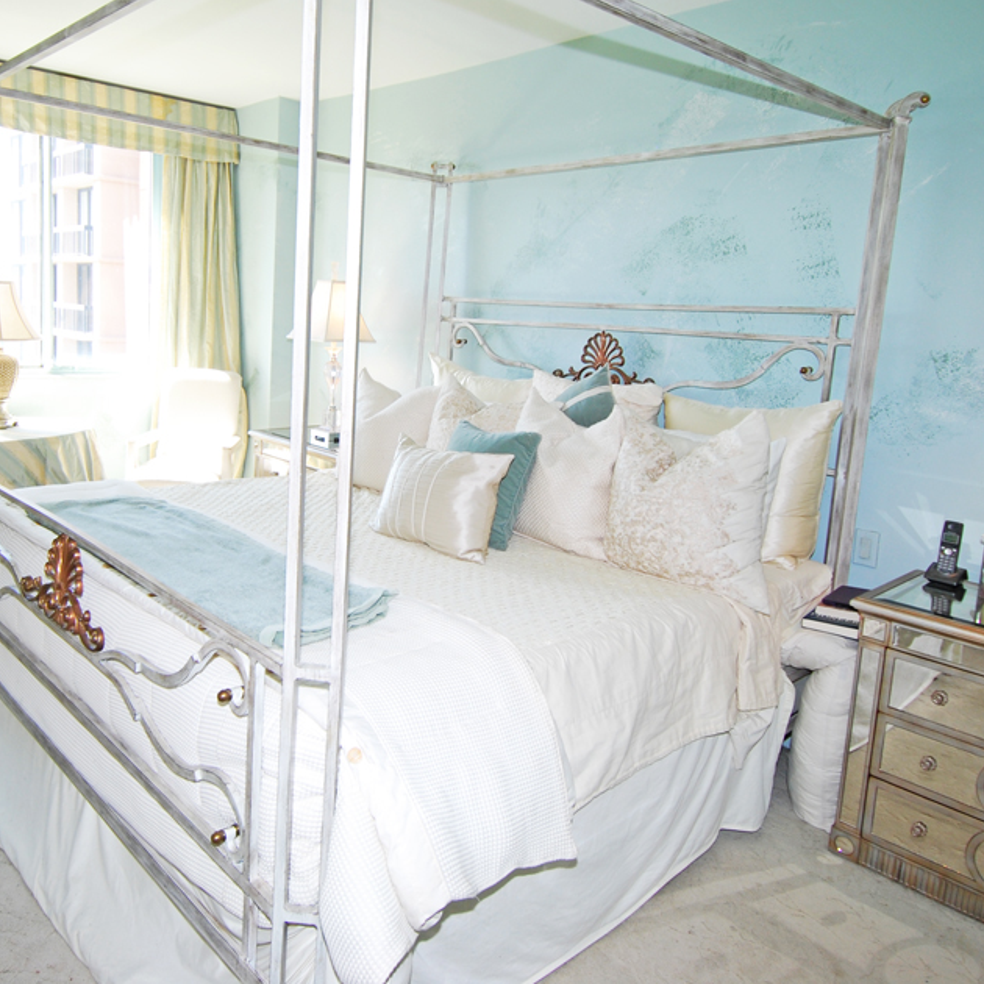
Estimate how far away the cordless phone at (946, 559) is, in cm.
252.6
